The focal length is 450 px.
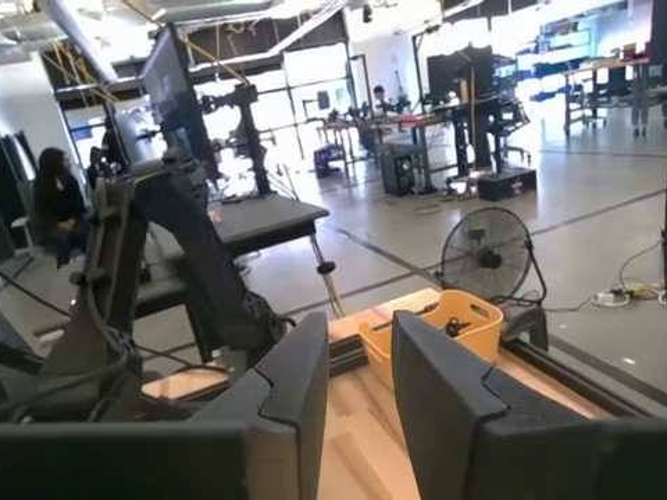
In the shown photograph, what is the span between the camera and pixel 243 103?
154.3 centimetres

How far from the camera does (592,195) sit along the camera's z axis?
405.0 centimetres

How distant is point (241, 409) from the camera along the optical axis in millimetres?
60

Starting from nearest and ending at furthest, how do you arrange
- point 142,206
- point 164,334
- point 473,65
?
point 142,206 → point 164,334 → point 473,65

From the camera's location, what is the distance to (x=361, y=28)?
5.29 meters

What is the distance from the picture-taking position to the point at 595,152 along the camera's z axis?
208.25 inches

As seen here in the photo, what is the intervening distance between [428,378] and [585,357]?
2.26 metres

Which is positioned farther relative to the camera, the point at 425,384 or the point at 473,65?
the point at 473,65

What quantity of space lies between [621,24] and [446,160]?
236.0 cm

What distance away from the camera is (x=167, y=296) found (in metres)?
1.10

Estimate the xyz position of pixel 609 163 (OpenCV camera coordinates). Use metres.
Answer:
(3.026, -0.953, 4.999)

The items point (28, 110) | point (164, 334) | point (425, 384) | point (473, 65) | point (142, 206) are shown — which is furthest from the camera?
point (28, 110)

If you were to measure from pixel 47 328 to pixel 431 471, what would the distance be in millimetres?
1163

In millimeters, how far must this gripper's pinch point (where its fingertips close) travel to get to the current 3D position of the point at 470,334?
581

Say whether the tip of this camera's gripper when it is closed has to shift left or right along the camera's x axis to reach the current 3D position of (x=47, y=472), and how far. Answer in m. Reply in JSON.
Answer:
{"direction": "left", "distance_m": 0.029}

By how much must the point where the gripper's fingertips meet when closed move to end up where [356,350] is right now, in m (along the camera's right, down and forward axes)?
(0.032, 0.155, 0.670)

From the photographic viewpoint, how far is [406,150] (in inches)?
202.43

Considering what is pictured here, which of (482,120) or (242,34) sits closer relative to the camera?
(482,120)

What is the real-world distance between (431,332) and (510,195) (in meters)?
4.80

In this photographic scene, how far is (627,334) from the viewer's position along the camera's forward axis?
6.942 feet

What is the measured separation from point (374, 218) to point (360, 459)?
4.25m

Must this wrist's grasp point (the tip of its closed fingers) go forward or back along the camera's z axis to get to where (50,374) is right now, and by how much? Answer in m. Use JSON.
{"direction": "forward", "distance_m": 0.243}

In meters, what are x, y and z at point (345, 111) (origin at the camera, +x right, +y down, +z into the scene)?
(0.139, -1.678, 5.472)

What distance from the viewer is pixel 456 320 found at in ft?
2.58

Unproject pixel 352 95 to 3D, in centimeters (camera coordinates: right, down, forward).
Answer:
(22.1, -186.0, 541.3)

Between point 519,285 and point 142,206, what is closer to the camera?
point 142,206

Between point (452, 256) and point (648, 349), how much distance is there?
0.96 meters
